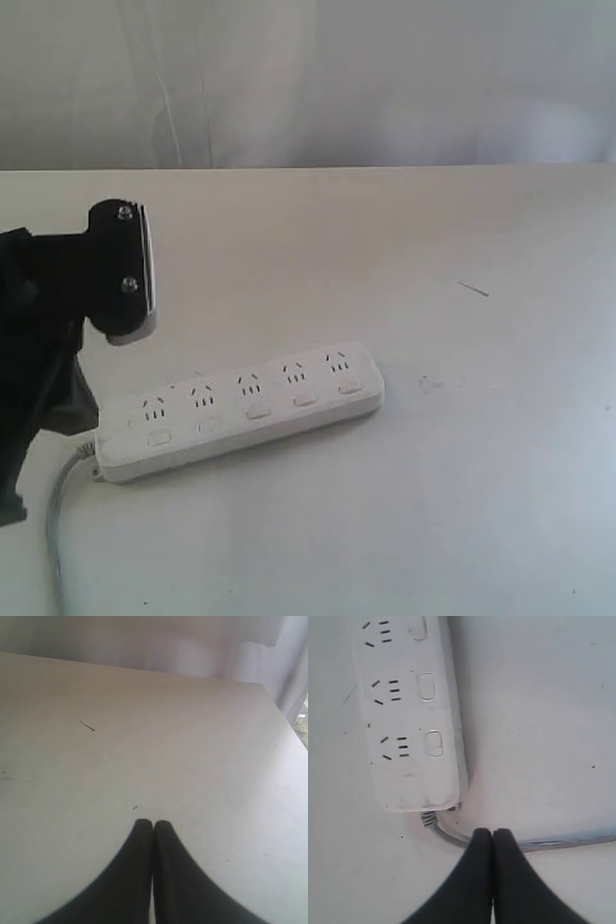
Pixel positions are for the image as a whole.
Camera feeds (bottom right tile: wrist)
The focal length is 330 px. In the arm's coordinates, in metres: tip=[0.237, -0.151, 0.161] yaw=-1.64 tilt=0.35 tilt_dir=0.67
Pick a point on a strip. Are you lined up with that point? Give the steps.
Strip: pixel (410, 718)
Going straight down, the gripper lands at: (533, 788)
Gap right in the picture ≈ -0.087 m
Gap up in the picture ≈ 0.052 m
Picture right, in the arm's axes = (cos(yaw), sin(yaw)) = (cos(-1.64), sin(-1.64)) = (-0.069, -0.998)
Picture up, in the arm's axes = (-sin(yaw), cos(yaw)) = (0.998, -0.069)
Move = gap right × picture right + gap up × picture up = -0.087 × (-0.069, -0.998) + 0.052 × (0.998, -0.069) = (0.058, 0.083) m
Goal = tip + move = (0.237, -0.151) + (0.058, 0.083) = (0.295, -0.068) m
Distance to move = √(0.058² + 0.083²) = 0.101 m
Lined up (within 0.02 m)? 0.101 ≥ 0.02, so no
